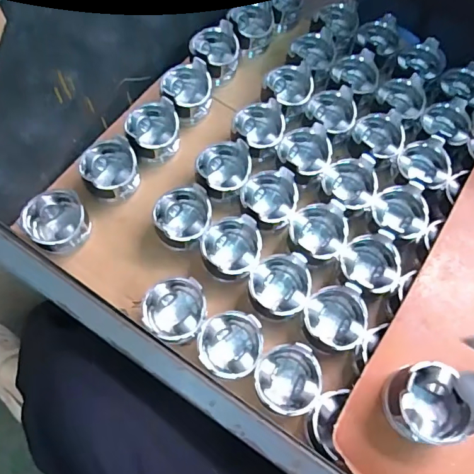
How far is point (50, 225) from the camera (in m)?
0.633
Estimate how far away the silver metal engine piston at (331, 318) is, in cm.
61.5
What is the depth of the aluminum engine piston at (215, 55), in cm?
79.2
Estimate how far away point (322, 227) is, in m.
0.638
